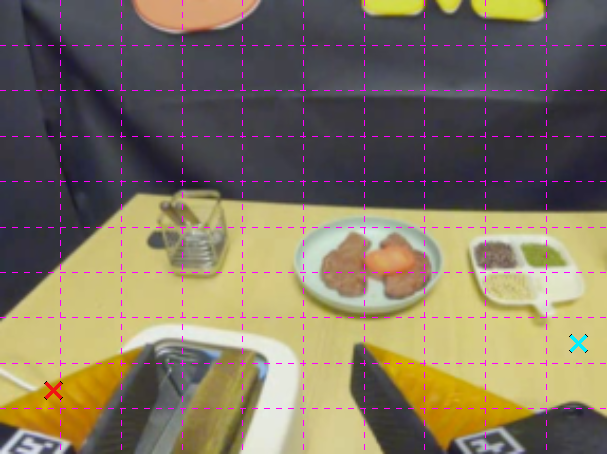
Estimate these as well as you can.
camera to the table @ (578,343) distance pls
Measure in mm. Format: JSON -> {"estimate_mm": 386}
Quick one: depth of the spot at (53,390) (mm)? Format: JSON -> {"estimate_mm": 98}
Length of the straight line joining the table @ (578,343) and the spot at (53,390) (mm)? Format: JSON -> {"estimate_mm": 520}
